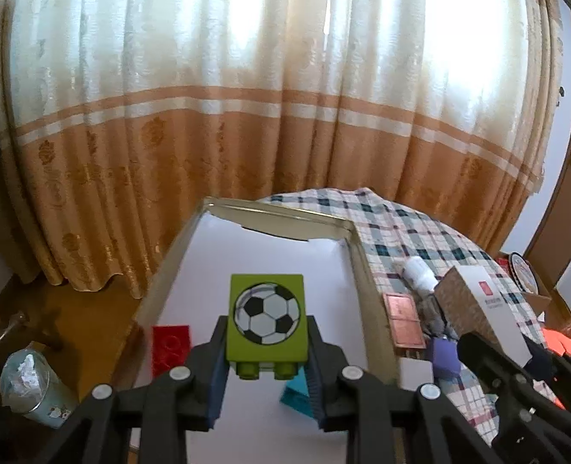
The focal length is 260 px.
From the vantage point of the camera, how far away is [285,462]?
0.423 ft

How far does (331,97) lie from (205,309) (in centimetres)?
52.4

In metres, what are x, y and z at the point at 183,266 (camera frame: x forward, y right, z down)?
(0.263, -0.109, 0.035)

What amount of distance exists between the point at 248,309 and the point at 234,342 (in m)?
0.015

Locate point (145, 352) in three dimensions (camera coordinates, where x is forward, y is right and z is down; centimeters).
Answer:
(17.1, -11.1, 9.5)

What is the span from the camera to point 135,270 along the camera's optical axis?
0.811 metres

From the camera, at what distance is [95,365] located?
2.080ft

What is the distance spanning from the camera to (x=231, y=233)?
32.5cm

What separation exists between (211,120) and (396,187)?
477mm

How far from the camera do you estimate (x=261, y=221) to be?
34.0 centimetres

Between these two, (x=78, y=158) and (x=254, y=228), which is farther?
(x=78, y=158)

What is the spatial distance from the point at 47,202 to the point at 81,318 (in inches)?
18.84

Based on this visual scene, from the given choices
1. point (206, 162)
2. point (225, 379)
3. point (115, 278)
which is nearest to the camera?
point (225, 379)

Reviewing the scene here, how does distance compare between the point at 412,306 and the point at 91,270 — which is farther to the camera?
the point at 91,270

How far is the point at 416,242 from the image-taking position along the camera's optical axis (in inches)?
15.96

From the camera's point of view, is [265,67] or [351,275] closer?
[351,275]

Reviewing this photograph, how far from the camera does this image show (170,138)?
624 millimetres

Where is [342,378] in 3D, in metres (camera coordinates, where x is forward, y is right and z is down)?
(0.073, 0.019, 0.046)

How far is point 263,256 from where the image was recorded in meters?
0.309

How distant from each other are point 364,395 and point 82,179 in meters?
0.918

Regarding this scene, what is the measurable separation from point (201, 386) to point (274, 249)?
25.8cm

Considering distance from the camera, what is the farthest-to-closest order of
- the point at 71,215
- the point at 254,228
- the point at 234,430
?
the point at 71,215 → the point at 254,228 → the point at 234,430

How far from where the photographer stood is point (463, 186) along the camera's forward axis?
0.750 metres
